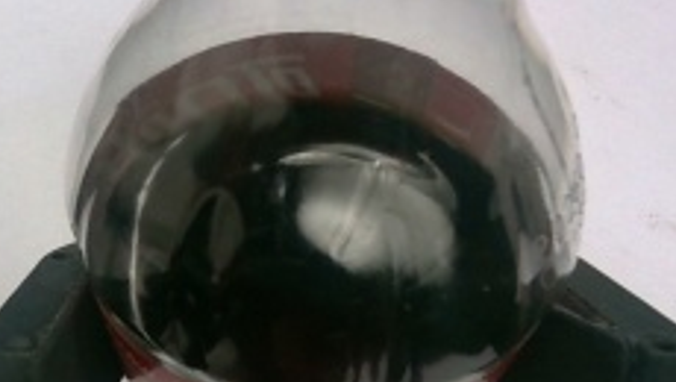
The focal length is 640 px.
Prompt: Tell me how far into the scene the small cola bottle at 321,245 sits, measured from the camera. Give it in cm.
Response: 6.4 centimeters

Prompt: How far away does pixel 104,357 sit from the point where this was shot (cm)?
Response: 8.5 centimeters

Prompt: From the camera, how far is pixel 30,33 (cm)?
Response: 27.2 centimeters

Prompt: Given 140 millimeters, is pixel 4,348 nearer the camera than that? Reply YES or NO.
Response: YES

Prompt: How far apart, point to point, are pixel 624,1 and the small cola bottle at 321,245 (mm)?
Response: 288 millimeters

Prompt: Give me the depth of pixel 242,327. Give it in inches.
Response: 2.5 inches

